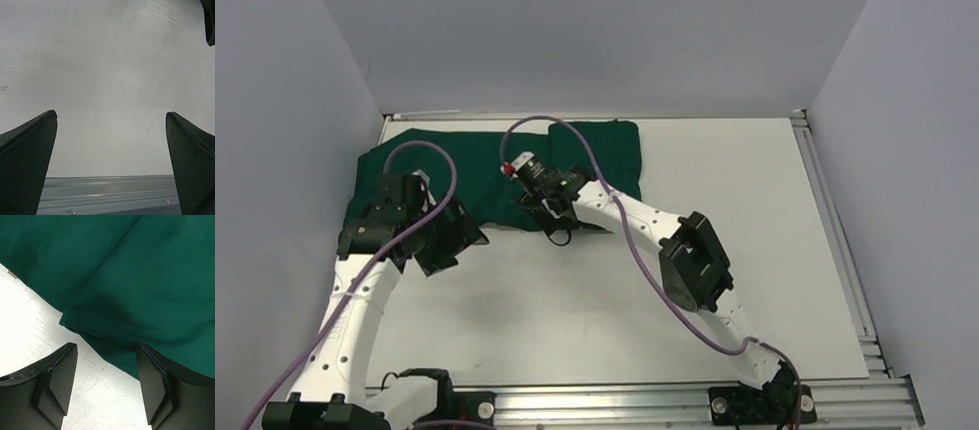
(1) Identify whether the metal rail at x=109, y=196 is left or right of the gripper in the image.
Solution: Left.
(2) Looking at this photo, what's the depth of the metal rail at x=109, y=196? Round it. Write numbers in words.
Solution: Forty-five centimetres.
